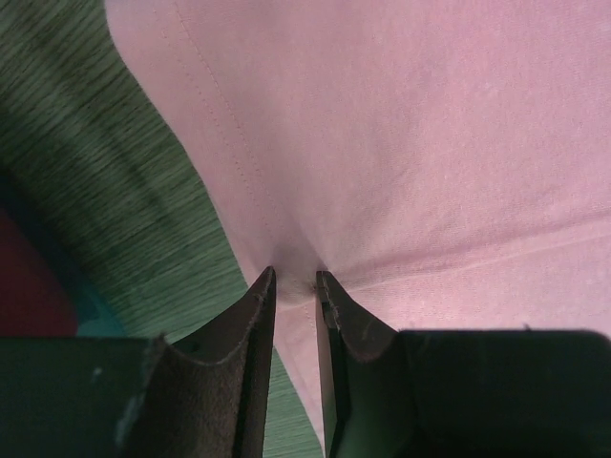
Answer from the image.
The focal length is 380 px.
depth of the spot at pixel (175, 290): 6.9 in
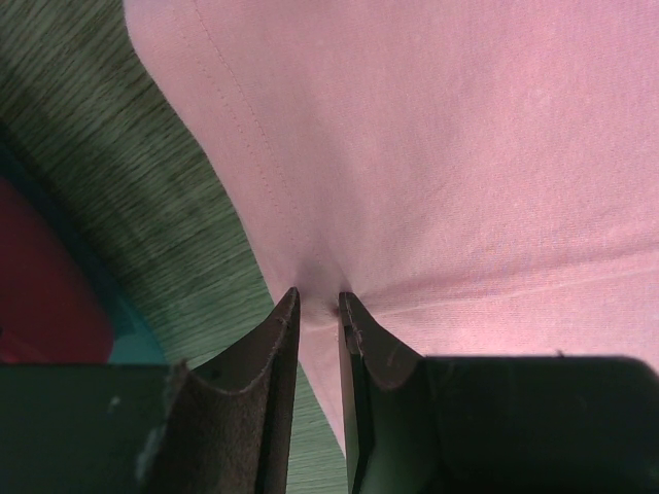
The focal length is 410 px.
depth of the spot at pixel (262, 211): 5.9 in
